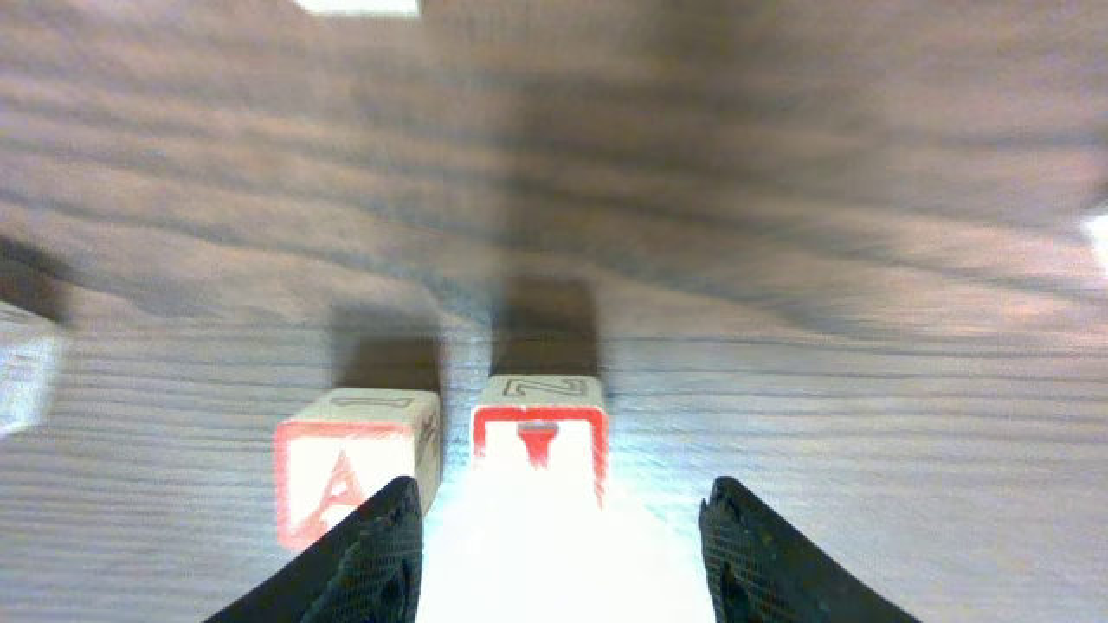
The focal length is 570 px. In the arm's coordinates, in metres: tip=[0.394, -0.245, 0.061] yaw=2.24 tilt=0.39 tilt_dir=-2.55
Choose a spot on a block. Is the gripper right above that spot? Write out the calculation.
Block: pixel (32, 340)
Where the gripper would land: (549, 458)
Error right in the image ≈ -0.131 m
Error up in the image ≈ 0.022 m
Image right, in the arm's axes = (cos(yaw), sin(yaw)) = (cos(2.24), sin(2.24)) = (-0.620, 0.784)
Image up, in the arm's axes = (-sin(yaw), cos(yaw)) = (-0.784, -0.620)
Move = error right × image right + error up × image up = -0.131 × (-0.620, 0.784) + 0.022 × (-0.784, -0.620) = (0.064, -0.116) m
Target = tip + move = (0.394, -0.245) + (0.064, -0.116) = (0.458, -0.361) m
Length of the move = √(0.064² + (-0.116)²) = 0.132 m
Lined up (within 0.02 m)? 0.132 ≥ 0.02, so no
